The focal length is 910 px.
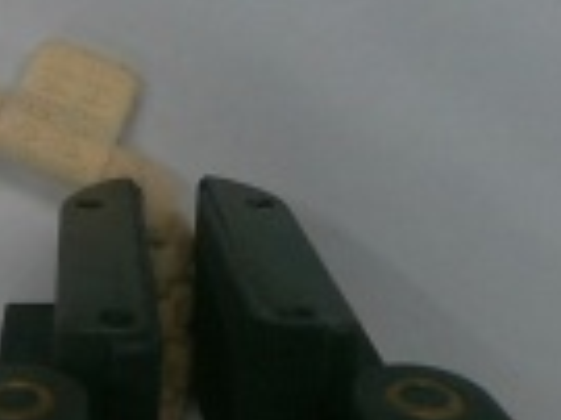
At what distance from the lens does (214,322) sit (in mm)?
83

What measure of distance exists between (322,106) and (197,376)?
0.144ft

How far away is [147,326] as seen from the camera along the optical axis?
0.069 metres

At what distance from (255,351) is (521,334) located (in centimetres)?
5.7

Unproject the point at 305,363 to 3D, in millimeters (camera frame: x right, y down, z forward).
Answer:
(2, 12, 73)

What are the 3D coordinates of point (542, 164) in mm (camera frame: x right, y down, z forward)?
(32, -6, 125)

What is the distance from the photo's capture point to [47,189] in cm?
10.8

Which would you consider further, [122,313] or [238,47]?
[238,47]

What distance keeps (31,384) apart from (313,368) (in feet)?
0.073

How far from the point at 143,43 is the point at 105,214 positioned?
0.118ft

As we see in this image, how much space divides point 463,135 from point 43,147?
0.053 meters

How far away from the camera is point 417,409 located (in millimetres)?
69

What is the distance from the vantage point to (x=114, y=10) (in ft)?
0.373

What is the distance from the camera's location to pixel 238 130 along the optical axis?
0.378ft

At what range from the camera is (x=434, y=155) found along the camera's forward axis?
0.121m

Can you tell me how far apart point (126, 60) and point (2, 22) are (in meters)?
0.017

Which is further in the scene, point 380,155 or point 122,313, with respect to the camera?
point 380,155

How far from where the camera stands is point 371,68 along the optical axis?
0.396 ft

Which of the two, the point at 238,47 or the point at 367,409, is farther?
the point at 238,47

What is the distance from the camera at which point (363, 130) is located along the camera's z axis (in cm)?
11.9

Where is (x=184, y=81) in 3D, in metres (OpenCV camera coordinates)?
(-0.012, -0.016, 0.114)
